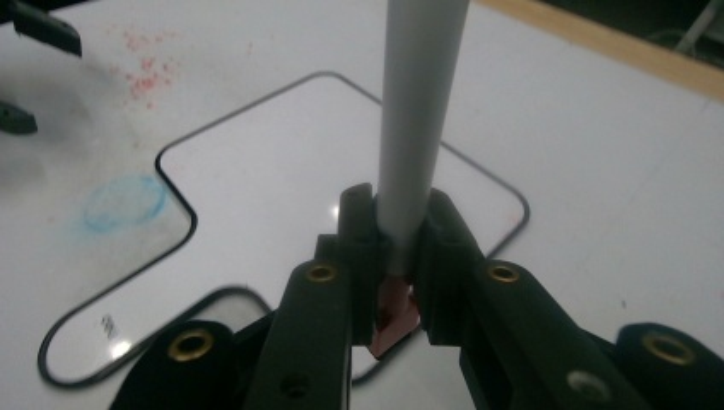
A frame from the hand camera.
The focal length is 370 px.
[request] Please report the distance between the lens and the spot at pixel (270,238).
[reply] Depth: 21.2 cm.
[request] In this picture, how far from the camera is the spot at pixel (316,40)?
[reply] 35.3 cm, roughly.
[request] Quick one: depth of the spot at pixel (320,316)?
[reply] Its depth is about 6.0 cm.
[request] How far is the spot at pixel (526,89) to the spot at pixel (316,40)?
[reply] approx 19.6 cm
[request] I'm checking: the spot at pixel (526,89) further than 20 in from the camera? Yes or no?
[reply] No.
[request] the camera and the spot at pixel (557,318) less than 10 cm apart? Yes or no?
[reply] Yes.
